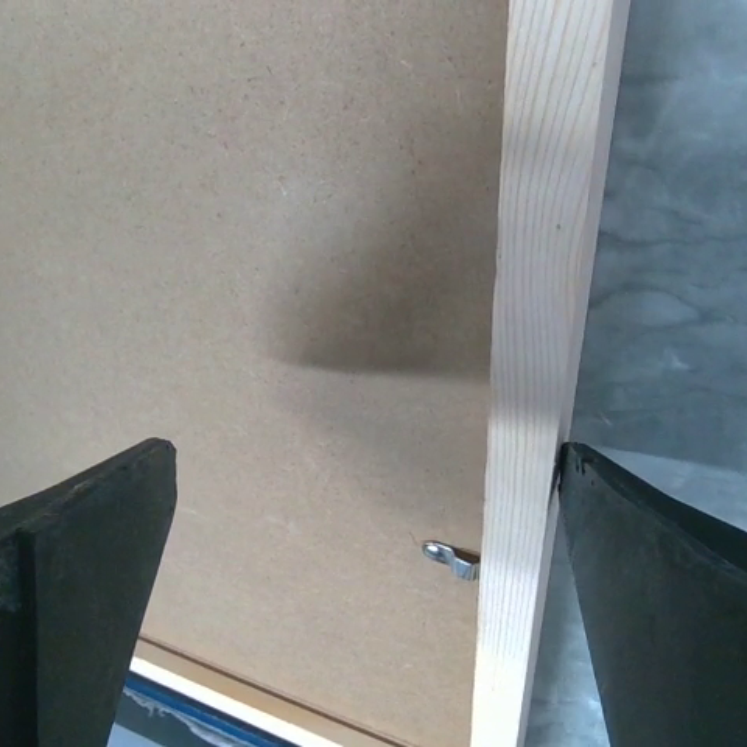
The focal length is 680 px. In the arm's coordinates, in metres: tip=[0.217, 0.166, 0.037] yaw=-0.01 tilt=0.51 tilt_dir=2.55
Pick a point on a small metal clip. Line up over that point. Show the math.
Small metal clip: at (461, 561)
Where the gripper would land: (407, 396)
Offset right in the picture ≈ 0.018 m
Offset up in the picture ≈ -0.051 m
Picture right, in the arm's axes = (cos(yaw), sin(yaw)) = (cos(-0.01), sin(-0.01)) = (1.000, -0.010)
Picture up, in the arm's axes = (-sin(yaw), cos(yaw)) = (0.010, 1.000)
Move = offset right · picture right + offset up · picture up = 0.018 · (1.000, -0.010) + (-0.051) · (0.010, 1.000) = (0.017, -0.051) m
New position = tip + move = (0.217, 0.166) + (0.017, -0.051) = (0.234, 0.115) m
Distance to move = √(0.017² + (-0.051)²) = 0.054 m
Lined up before the move (within 0.02 m)? 0.054 ≥ 0.02, so no
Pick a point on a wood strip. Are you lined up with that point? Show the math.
Wood strip: at (567, 31)
Where the gripper would land: (407, 396)
Offset right in the picture ≈ 0.030 m
Offset up in the picture ≈ 0.084 m
Picture right, in the arm's axes = (cos(yaw), sin(yaw)) = (cos(-0.01), sin(-0.01)) = (1.000, -0.010)
Picture up, in the arm's axes = (-sin(yaw), cos(yaw)) = (0.010, 1.000)
Move = offset right · picture right + offset up · picture up = 0.030 · (1.000, -0.010) + 0.084 · (0.010, 1.000) = (0.031, 0.084) m
New position = tip + move = (0.217, 0.166) + (0.031, 0.084) = (0.248, 0.250) m
Distance to move = √(0.031² + 0.084²) = 0.090 m
Lined up (within 0.02 m)? 0.090 ≥ 0.02, so no
